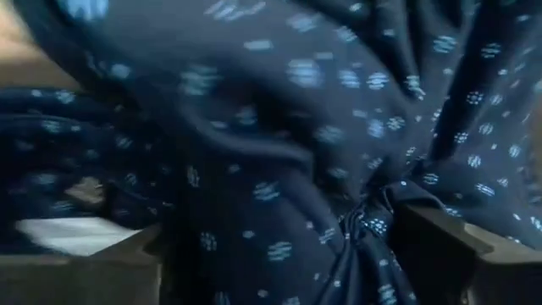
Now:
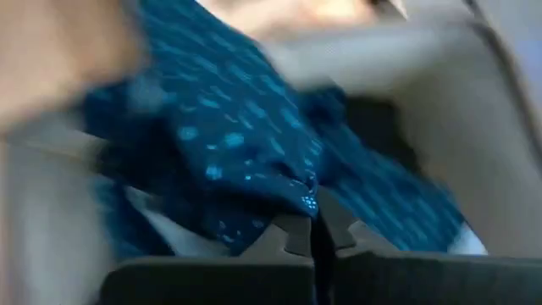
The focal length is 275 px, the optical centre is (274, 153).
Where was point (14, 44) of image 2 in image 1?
out of view
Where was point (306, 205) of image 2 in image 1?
on the gripper
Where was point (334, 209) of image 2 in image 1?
on the gripper
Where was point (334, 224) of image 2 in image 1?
on the gripper
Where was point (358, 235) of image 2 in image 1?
on the gripper
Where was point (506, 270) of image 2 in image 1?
on the gripper
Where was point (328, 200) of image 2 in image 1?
on the gripper
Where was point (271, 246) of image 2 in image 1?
on the gripper
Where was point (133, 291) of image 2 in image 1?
on the gripper
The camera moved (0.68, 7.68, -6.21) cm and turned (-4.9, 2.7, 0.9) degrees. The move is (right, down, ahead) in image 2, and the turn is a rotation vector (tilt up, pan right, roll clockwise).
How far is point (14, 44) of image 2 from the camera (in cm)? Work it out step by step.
In image 1: out of view, so can't triangulate
Depth ≈ 30.2 cm
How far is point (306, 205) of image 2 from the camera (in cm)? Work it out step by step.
In image 1: it moves with the camera, so can't triangulate
Depth ≈ 8.5 cm
